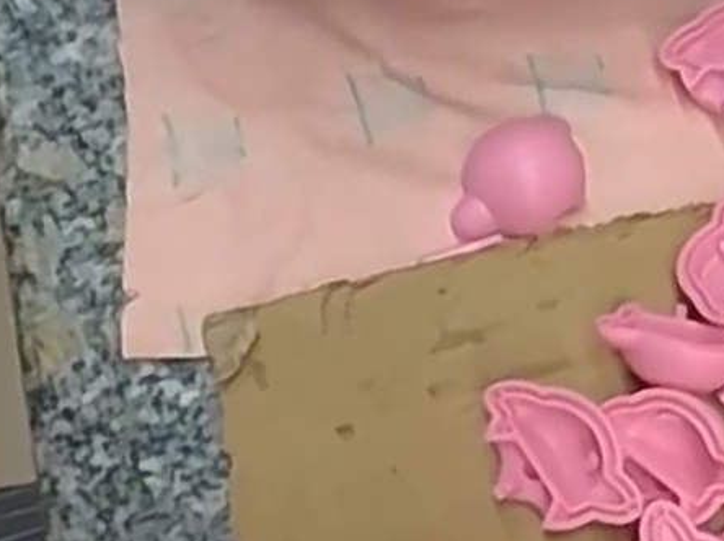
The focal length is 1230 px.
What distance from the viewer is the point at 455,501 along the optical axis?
0.874 ft

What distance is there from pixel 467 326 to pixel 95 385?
0.084 metres

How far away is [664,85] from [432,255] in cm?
7.3

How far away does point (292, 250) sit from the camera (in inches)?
11.26

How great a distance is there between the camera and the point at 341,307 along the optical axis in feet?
0.914

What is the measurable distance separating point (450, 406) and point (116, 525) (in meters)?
0.076

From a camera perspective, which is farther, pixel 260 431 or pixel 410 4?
pixel 410 4

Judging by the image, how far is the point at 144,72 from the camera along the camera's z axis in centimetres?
30.5

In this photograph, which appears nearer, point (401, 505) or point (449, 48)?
point (401, 505)

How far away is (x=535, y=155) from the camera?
0.917 ft

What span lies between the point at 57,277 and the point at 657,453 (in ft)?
0.462

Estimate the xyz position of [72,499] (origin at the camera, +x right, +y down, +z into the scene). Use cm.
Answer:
(-6.2, 5.0, 27.4)

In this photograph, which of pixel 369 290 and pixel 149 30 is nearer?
pixel 369 290

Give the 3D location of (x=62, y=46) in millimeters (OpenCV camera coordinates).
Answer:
(-72, -54, 308)

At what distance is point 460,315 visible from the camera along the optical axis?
0.277m

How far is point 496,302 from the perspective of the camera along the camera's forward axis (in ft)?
0.910

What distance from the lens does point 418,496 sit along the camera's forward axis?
0.268m

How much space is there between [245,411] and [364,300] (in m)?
0.036

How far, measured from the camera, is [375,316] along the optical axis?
0.912ft

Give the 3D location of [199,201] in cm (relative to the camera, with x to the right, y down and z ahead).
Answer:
(-3.8, -1.6, 29.3)

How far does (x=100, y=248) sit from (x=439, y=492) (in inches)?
3.80
